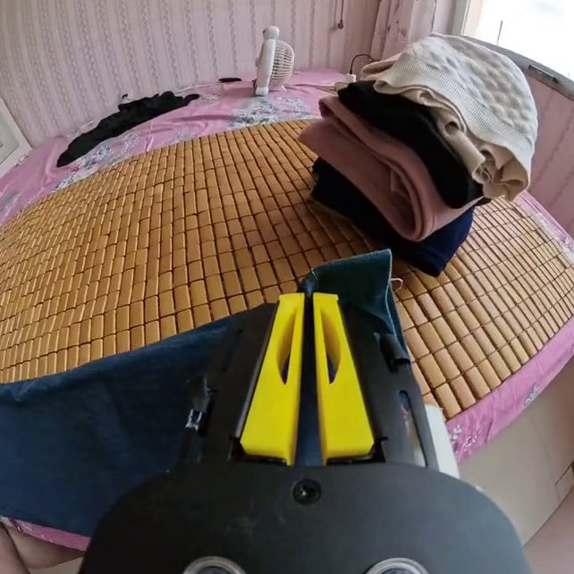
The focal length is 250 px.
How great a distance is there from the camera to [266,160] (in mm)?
504

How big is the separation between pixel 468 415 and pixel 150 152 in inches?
34.09

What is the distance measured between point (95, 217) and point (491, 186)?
67.7 centimetres

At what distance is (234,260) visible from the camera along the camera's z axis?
34.4cm

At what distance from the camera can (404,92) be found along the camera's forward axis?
20.7cm

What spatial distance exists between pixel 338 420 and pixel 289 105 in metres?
0.949

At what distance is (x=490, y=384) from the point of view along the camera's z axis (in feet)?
0.714

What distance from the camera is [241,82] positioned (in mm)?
1016

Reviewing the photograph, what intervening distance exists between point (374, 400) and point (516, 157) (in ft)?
0.948

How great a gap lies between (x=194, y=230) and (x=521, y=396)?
0.534m

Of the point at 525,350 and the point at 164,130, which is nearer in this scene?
the point at 525,350

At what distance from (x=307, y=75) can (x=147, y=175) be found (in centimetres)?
113.6

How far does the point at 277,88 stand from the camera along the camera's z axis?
0.868 metres

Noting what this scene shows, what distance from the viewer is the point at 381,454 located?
53mm

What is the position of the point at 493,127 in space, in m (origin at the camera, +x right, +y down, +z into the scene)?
(0.228, -0.185, 0.188)

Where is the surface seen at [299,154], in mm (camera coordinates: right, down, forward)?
(24, -294, 514)

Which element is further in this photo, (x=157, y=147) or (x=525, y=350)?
(x=157, y=147)

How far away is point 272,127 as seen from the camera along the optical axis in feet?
2.038

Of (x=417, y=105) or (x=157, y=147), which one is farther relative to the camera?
(x=157, y=147)

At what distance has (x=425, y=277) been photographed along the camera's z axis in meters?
0.309

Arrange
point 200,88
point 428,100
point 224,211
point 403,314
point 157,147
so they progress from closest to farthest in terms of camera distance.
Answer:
1. point 428,100
2. point 403,314
3. point 224,211
4. point 157,147
5. point 200,88

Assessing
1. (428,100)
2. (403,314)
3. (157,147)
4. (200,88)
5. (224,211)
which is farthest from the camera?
(200,88)

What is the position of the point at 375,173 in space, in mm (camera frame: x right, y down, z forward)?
(104, -136, 270)
